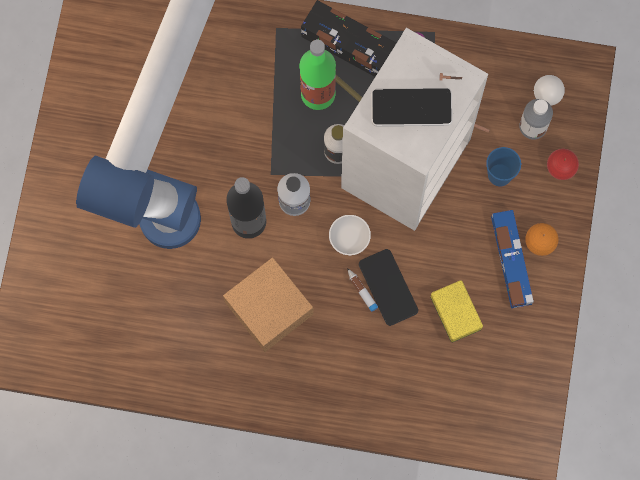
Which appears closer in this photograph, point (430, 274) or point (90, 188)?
point (90, 188)

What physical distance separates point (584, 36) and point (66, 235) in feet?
5.50

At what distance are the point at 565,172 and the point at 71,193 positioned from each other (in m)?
1.07

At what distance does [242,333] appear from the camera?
369.4cm

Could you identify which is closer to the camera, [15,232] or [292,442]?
[15,232]

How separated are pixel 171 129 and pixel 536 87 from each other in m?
0.80

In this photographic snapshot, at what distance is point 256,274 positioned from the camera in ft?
11.96

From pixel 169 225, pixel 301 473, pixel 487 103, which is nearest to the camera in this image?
pixel 169 225

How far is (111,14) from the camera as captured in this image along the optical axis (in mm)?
3865

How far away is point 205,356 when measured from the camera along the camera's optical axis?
12.081 ft

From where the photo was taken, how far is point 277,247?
3737 mm

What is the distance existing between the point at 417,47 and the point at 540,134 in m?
0.50

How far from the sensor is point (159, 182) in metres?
3.41

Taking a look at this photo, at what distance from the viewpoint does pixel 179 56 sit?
3.16 metres

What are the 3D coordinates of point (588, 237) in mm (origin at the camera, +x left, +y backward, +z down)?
(-579, -3739, -5)

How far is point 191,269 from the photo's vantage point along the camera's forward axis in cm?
372.7

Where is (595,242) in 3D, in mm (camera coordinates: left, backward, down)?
(-726, -4569, 7)
